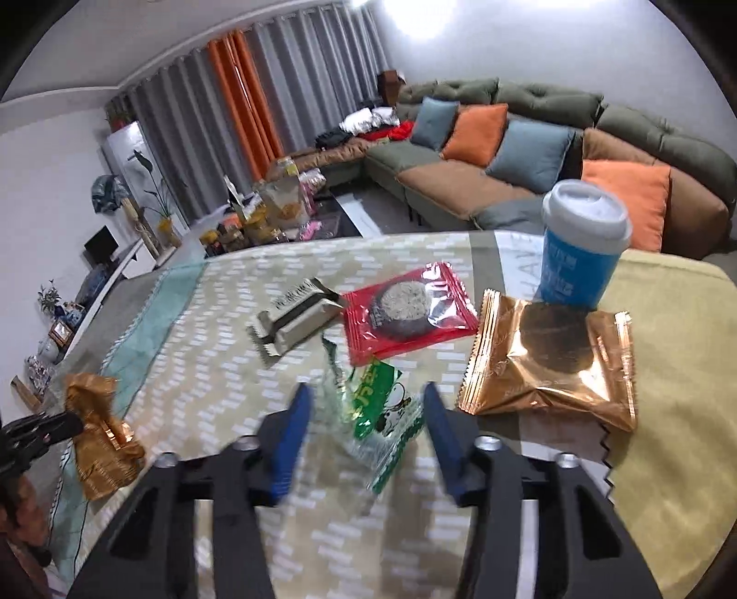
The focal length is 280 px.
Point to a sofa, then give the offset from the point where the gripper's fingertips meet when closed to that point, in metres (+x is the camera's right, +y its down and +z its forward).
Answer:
(453, 186), offset (0.389, -0.609, 0.963)

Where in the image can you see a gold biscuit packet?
(553, 364)

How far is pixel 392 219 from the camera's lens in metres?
1.700

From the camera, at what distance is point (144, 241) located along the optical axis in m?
2.313

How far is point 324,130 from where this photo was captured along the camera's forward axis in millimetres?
2900

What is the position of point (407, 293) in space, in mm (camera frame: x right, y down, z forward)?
(28, -16, 176)

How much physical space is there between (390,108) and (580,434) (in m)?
3.094

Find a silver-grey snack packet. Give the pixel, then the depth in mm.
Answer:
(295,318), 174 mm

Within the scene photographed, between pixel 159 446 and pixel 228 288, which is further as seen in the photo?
pixel 228 288

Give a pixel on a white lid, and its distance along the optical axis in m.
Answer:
[583, 244], 0.102 m

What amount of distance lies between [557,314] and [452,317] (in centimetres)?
6.3

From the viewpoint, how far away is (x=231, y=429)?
14.3cm

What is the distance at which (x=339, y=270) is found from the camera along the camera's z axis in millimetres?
208

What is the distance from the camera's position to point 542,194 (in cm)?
89.4

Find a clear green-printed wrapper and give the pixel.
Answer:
(378, 410)

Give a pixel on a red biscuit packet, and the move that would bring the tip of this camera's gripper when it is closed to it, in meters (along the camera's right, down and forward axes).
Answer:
(408, 309), offset (0.025, -0.042, 0.037)

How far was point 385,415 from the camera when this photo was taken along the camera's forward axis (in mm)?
125

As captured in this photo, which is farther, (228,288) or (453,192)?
(453,192)

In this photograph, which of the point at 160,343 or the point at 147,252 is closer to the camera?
the point at 160,343

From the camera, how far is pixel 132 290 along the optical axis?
0.971 ft

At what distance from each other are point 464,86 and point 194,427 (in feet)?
7.054

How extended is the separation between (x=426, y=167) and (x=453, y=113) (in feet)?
1.817

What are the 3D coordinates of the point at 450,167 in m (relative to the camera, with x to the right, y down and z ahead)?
(0.453, -0.794, 1.280)
